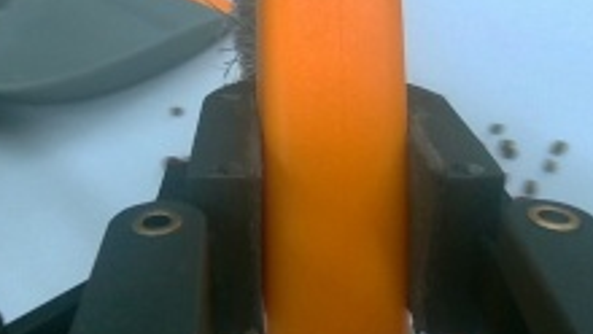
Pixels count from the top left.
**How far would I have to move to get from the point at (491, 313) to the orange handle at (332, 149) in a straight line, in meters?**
about 0.03 meters

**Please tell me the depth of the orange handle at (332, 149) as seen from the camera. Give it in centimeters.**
about 8 centimeters

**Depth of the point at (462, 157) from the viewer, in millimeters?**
about 80 millimeters

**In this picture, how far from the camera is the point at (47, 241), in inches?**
about 10 inches

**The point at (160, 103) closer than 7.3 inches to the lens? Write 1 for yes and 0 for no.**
0

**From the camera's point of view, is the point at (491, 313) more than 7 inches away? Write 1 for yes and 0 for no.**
0

